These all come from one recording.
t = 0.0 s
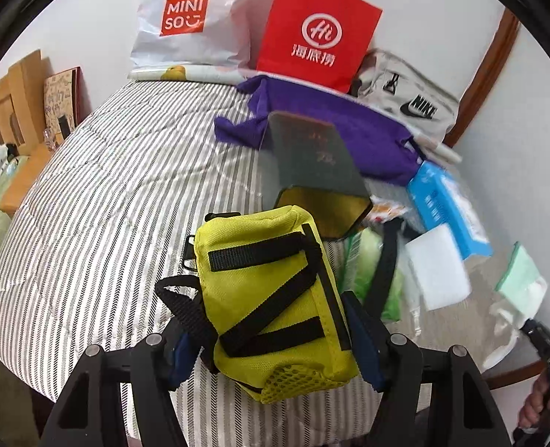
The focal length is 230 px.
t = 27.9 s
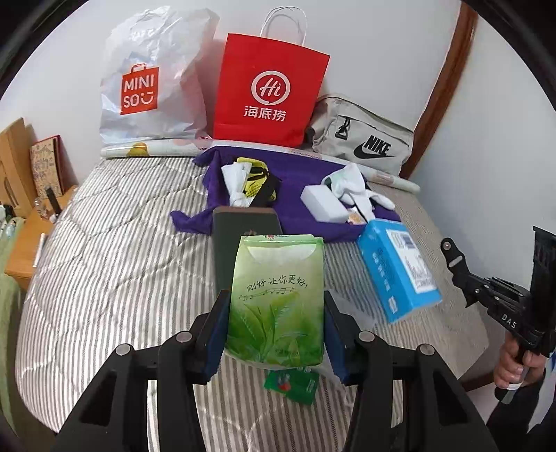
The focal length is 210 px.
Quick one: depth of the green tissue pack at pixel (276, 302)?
Approx. 10.2 centimeters.
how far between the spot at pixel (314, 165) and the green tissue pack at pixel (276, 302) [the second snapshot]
Approx. 40.5 centimeters.
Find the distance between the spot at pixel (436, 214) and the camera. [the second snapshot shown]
Approx. 61.5 centimeters.
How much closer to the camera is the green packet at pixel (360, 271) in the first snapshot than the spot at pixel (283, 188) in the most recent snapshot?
22.7 centimeters.
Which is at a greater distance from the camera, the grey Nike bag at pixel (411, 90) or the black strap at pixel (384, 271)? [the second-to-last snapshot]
The grey Nike bag.
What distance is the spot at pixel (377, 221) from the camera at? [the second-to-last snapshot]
Approx. 20.3 centimeters.
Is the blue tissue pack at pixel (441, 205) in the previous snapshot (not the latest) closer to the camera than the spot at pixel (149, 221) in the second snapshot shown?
Yes.
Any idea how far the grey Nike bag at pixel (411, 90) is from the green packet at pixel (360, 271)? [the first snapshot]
Approx. 52.9 centimeters.
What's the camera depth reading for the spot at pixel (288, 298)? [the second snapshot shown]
Approx. 10.3 centimeters.
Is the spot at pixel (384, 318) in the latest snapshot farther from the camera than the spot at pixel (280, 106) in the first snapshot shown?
No.
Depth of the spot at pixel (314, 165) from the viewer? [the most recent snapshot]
Approx. 44.5 centimeters.
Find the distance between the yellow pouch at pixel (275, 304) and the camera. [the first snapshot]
Approx. 9.3 centimeters.
